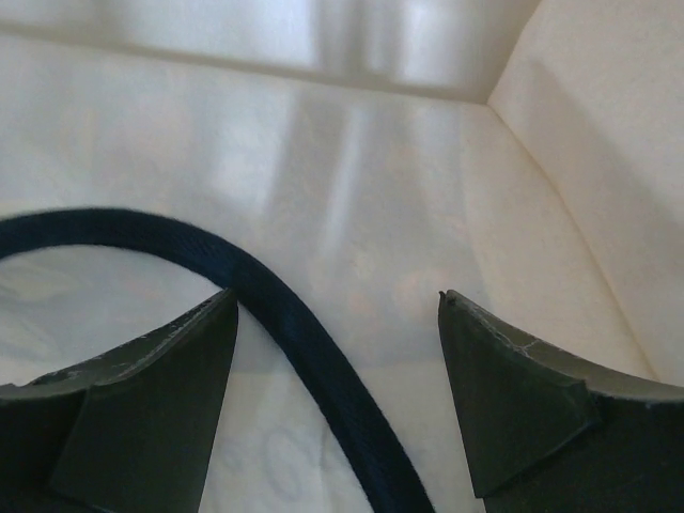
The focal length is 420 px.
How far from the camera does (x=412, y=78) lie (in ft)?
0.658

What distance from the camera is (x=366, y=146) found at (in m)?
0.215

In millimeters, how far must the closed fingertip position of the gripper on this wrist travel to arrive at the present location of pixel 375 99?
110

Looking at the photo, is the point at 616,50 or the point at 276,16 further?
the point at 616,50

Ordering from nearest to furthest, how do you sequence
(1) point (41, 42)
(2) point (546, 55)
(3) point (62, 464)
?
(3) point (62, 464) → (1) point (41, 42) → (2) point (546, 55)

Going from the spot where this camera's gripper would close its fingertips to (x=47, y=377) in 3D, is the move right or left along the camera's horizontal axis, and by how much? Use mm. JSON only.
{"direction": "left", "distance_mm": 53}

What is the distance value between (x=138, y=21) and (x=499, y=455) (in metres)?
0.209

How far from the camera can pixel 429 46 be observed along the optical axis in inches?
7.64

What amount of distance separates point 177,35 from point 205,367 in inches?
5.85

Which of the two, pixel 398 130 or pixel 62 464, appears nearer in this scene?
pixel 62 464

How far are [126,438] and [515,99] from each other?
218mm

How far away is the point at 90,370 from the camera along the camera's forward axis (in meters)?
0.080

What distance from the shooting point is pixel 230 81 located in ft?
0.634

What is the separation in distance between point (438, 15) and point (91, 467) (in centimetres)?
20.6

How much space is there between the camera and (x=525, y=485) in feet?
0.273

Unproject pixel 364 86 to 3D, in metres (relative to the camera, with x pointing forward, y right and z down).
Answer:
(0.200, 0.011, -0.083)

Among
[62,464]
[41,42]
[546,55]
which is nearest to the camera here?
[62,464]

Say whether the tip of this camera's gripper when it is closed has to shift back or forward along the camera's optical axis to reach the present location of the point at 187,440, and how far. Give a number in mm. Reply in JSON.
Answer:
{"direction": "back", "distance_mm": 49}

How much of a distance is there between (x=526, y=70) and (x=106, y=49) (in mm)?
196

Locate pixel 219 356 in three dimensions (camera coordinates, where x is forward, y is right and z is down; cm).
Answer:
(12.7, -3.7, 3.0)

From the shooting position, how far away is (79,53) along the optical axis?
181 millimetres

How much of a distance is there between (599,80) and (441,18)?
89 mm

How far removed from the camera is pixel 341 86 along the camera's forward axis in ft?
0.654

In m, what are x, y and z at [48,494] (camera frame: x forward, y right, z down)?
(0.058, -0.041, 0.033)

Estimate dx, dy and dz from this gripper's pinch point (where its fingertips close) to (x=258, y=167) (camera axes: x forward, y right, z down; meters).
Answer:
(0.065, -0.041, -0.063)

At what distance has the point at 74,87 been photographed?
0.615 feet

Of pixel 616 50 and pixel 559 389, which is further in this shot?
pixel 616 50
